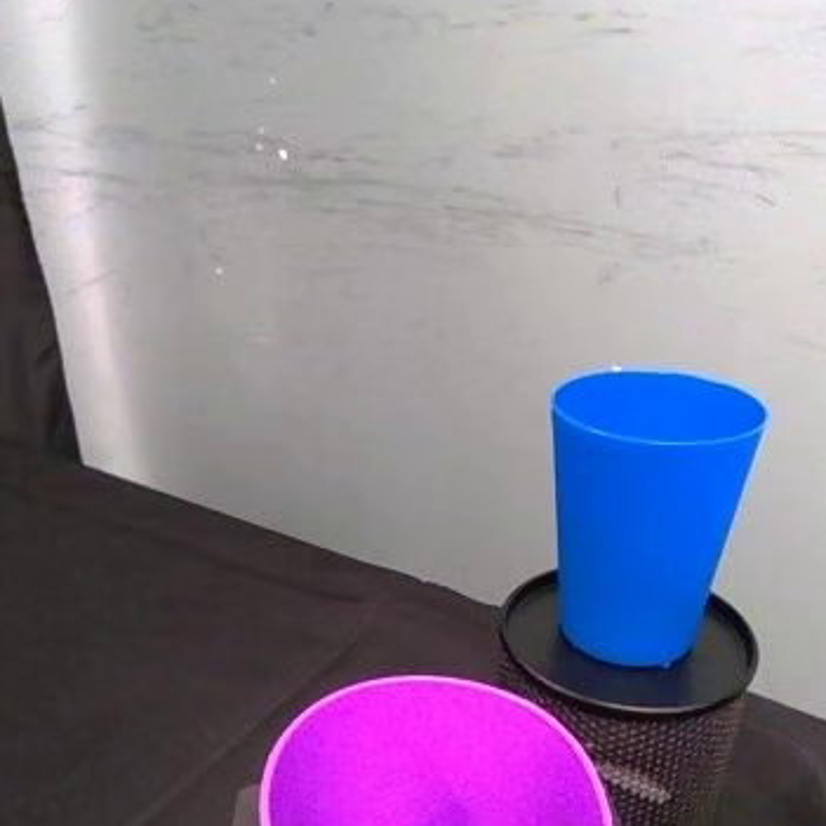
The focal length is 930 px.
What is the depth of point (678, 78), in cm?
61.5
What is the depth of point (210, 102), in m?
0.834
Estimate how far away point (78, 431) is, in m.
1.101
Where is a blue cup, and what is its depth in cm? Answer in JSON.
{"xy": [653, 445], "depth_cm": 25.3}
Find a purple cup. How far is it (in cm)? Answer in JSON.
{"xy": [434, 815], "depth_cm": 16.4}
